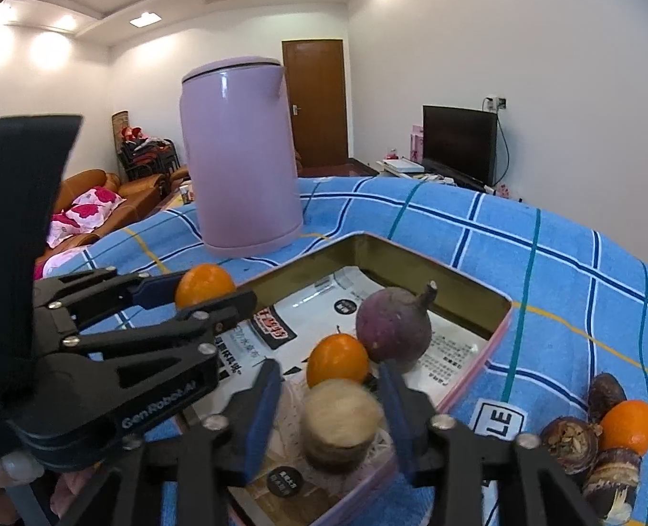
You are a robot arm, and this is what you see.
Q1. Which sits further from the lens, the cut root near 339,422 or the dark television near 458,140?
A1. the dark television

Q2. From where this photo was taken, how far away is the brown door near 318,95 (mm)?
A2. 3841 mm

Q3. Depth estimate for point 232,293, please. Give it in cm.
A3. 15.3 cm

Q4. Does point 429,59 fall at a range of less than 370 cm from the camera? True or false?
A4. true

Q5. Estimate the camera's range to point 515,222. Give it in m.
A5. 0.271 m

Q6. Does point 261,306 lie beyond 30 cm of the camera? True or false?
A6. false

